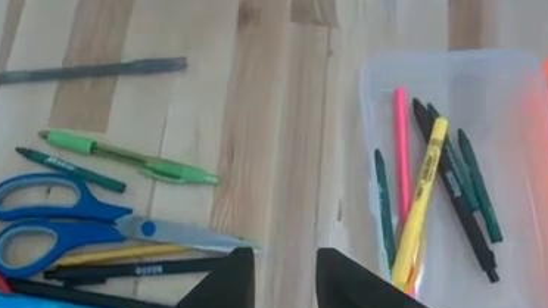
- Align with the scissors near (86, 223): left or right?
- left
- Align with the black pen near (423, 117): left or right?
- right
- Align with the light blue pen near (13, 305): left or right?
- left
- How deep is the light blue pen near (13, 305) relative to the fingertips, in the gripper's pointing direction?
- 17.2 centimetres
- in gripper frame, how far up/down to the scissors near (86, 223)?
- 8.8 centimetres down
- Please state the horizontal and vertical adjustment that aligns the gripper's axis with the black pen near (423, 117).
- 12.9 centimetres to the right, then 2.4 centimetres down
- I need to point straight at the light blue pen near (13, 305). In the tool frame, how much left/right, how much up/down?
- 16.1 centimetres to the left, then 13.1 centimetres down
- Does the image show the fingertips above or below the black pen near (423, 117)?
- below
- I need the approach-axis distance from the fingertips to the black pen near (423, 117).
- 26.3 centimetres
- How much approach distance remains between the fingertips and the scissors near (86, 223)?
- 21.0 centimetres
